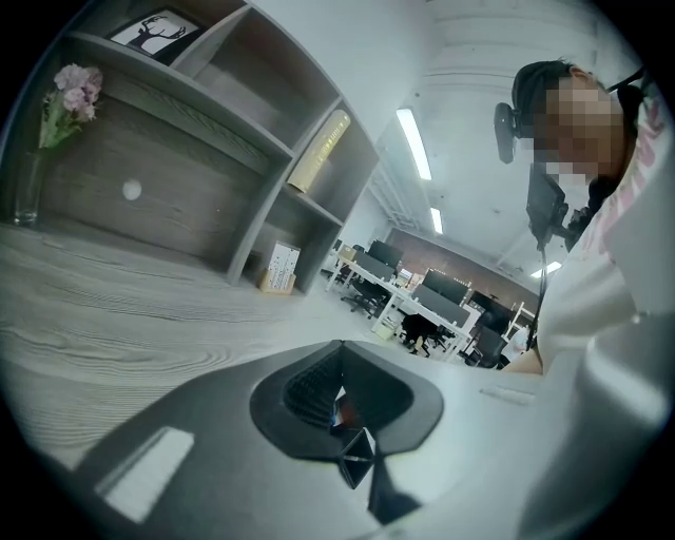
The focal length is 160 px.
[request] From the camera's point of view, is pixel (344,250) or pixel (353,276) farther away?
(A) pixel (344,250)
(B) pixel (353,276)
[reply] B
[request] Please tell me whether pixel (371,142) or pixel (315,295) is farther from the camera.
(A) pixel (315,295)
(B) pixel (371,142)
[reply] A
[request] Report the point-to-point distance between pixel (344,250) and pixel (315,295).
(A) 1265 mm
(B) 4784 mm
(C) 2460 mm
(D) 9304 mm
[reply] C
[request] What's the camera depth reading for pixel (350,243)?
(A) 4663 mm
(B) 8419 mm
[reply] A
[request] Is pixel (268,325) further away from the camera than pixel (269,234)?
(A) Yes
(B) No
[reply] B
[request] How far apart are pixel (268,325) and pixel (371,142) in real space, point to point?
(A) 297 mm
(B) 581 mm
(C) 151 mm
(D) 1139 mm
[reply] B
